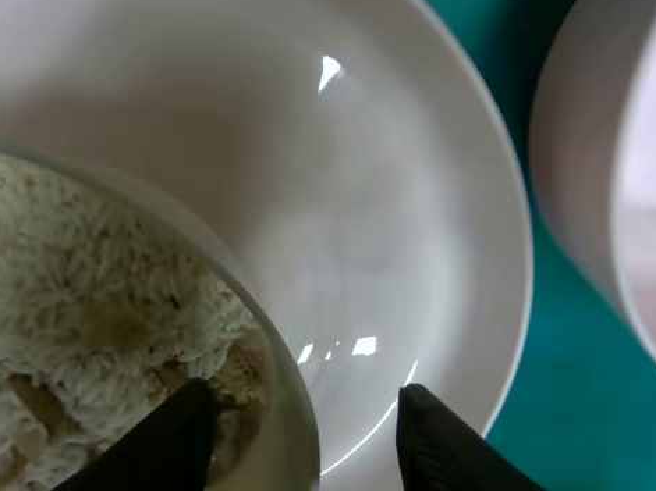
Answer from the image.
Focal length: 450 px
The Euclidean distance from the gripper fingertips to the white bowl at (289, 106) is 66 mm.
